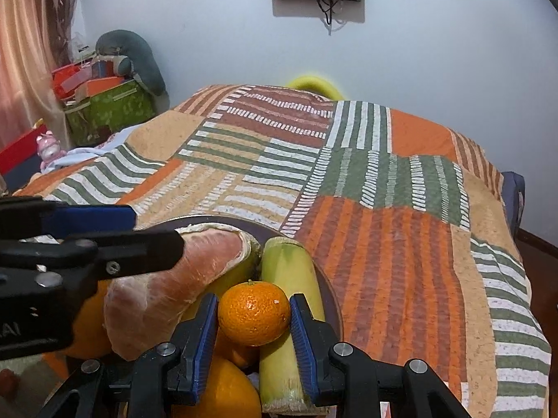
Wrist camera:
A gripper closing on the small mandarin at column 253, row 311 needs an opening of about 3 cm.
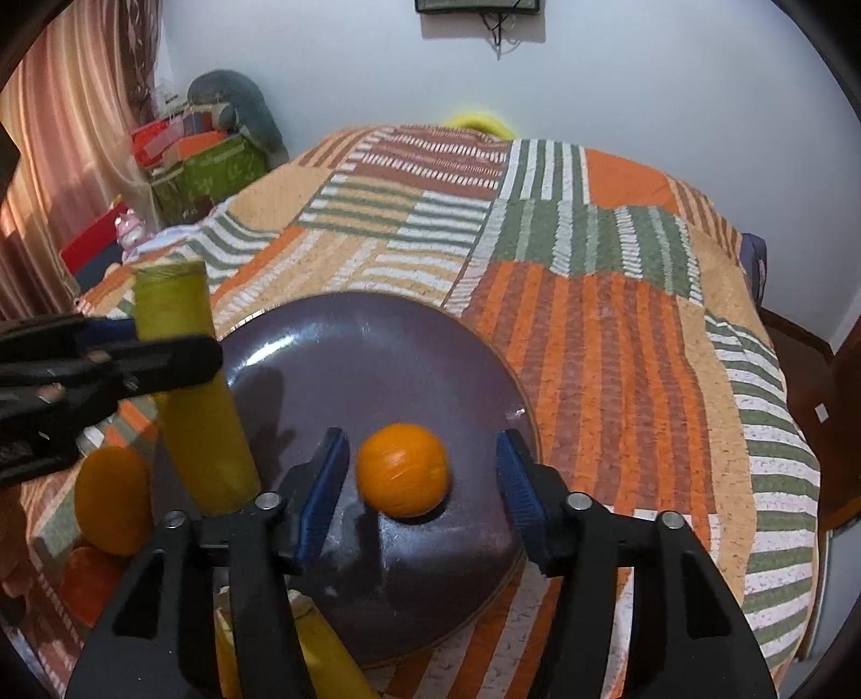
A gripper closing on the small orange at column 402, row 464 needs an opening of about 4 cm.
